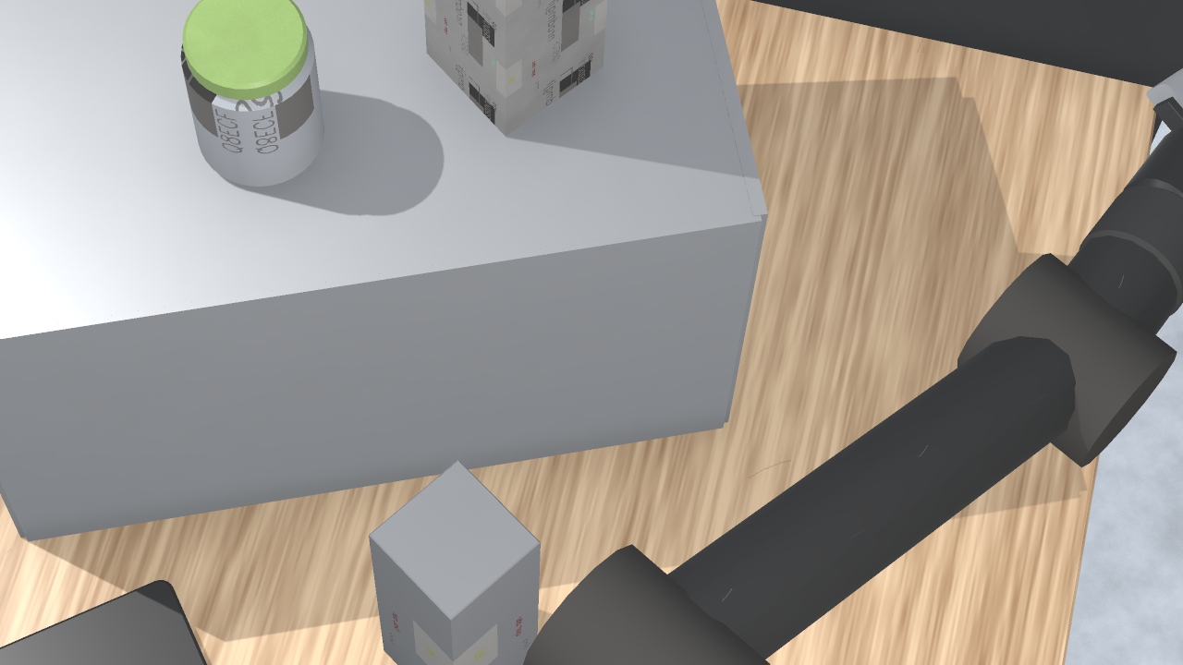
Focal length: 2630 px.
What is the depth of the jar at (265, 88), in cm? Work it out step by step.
Physical size ≈ 6.9 cm
Edge pixels: (188, 98), (318, 82)
Apparent size = sqrt((318 - 188)^2 + (98 - 82)^2) = 131 px
Distance from the camera = focal length * physical size / apparent size = 2630 * 6.9 / 131 = 138.5 cm
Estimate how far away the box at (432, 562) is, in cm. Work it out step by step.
Physical size ≈ 9.5 cm
Edge pixels: (372, 562), (539, 562)
Apparent size = 539 - 372 = 167 px
Distance from the camera = focal length * physical size / apparent size = 2630 * 9.5 / 167 = 149.6 cm
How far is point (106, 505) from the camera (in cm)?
164.9
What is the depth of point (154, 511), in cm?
167.2
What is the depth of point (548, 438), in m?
1.686
